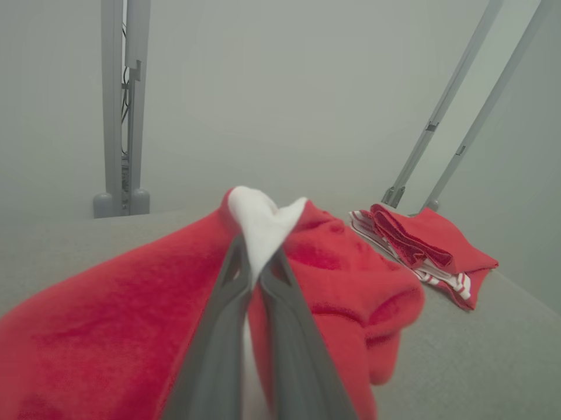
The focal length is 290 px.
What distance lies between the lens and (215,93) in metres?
0.607

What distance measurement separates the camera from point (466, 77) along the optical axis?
996 millimetres

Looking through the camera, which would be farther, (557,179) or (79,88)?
(557,179)

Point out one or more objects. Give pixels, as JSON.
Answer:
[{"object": "red cloth", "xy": [108, 332]}]

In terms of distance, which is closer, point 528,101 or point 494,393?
point 494,393

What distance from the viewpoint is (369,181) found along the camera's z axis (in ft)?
3.549

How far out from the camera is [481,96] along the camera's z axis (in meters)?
0.963

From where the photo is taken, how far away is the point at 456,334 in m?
0.295

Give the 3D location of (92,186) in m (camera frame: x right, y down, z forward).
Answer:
(-0.381, -0.048, 0.554)

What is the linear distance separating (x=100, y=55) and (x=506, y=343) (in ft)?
2.266

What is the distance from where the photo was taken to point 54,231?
0.277 m

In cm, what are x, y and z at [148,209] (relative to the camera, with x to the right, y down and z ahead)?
(-30.7, -0.2, 64.9)

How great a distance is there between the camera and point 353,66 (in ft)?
2.492

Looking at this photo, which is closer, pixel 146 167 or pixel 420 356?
pixel 420 356

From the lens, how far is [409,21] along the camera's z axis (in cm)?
77.7

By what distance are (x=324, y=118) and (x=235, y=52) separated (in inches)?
12.16

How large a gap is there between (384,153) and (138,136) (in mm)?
798

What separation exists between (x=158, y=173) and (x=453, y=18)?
0.924 metres
